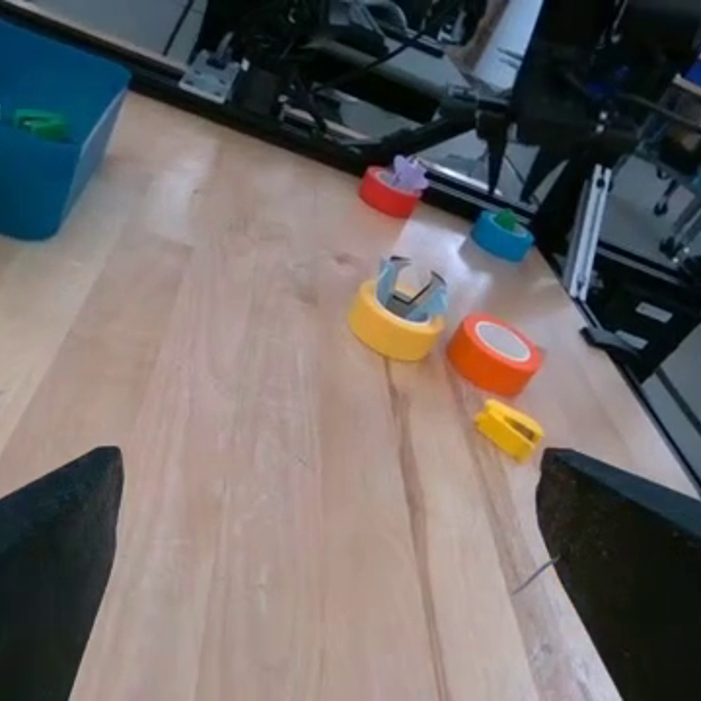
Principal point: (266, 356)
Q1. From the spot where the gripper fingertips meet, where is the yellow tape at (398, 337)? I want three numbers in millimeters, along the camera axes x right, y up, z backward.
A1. (76, 32, -303)

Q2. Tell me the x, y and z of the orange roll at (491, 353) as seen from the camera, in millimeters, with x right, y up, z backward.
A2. (152, 3, -424)

